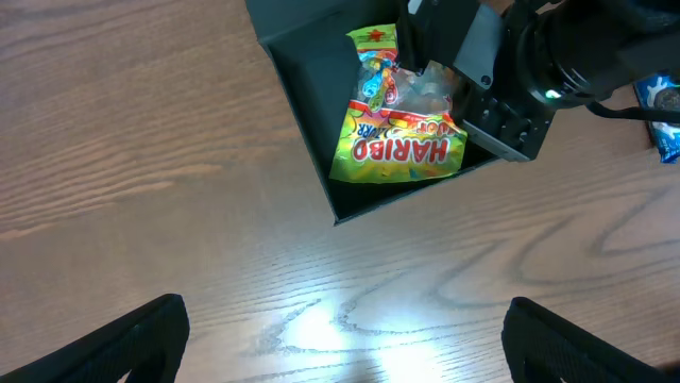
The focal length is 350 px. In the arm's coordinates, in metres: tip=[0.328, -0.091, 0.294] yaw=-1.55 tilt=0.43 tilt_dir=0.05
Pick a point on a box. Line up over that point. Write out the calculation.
Box: pixel (303, 27)
Going straight down, the gripper lands at: (345, 214)
Error right in the image ≈ -0.038 m
Error up in the image ≈ 0.177 m
Image right, in the arm's axes = (cos(yaw), sin(yaw)) = (cos(-1.55), sin(-1.55)) = (0.021, -1.000)
Image up, in the arm's axes = (-sin(yaw), cos(yaw)) = (1.000, 0.021)
Move = error right × image right + error up × image up = -0.038 × (0.021, -1.000) + 0.177 × (1.000, 0.021) = (0.176, 0.042) m
New position = tip + move = (0.328, -0.091) + (0.176, 0.042) = (0.504, -0.049) m
Length of the move = √(0.176² + 0.042²) = 0.181 m
Lined up already (within 0.02 m)? 0.181 ≥ 0.02, so no
